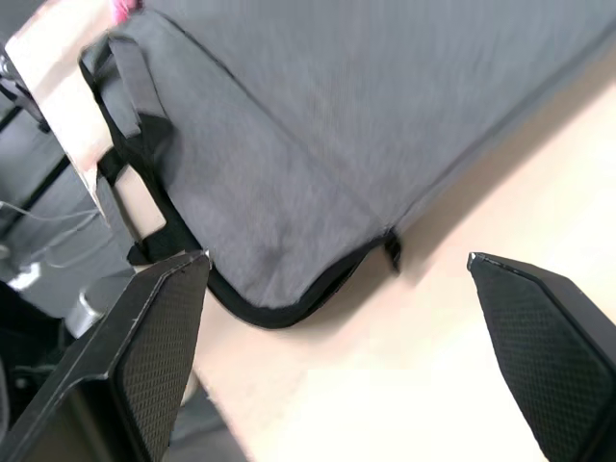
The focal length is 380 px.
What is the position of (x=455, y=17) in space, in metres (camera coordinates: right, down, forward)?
(0.078, -0.111, 0.191)

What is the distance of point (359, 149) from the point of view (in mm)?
179

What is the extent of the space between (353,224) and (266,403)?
3.91 inches

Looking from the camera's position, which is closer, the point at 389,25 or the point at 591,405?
the point at 591,405

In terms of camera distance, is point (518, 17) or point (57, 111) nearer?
point (518, 17)

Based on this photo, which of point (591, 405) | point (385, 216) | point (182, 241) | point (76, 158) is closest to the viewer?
point (591, 405)

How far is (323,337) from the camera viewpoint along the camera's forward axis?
0.616ft

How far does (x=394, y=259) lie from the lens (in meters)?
0.186

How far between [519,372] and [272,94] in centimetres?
18.5

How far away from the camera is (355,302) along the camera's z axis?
0.615 ft

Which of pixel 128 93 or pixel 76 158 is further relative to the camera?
pixel 76 158

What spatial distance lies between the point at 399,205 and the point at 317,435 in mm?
110

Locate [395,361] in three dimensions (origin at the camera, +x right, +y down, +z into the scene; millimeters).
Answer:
(40, 57, 168)

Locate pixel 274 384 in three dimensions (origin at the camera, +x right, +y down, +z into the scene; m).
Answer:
(-0.015, 0.076, 0.190)

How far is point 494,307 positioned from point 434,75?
0.133 m

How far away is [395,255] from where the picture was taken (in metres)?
0.188

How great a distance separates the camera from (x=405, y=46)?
0.640ft

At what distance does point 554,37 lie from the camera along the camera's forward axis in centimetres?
17.0

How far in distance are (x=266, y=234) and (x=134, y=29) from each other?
0.265 metres

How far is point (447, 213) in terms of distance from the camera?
184 mm

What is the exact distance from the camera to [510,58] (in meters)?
0.172

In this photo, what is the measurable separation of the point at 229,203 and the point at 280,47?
0.339ft

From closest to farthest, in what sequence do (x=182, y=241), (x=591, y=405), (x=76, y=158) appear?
1. (x=591, y=405)
2. (x=182, y=241)
3. (x=76, y=158)
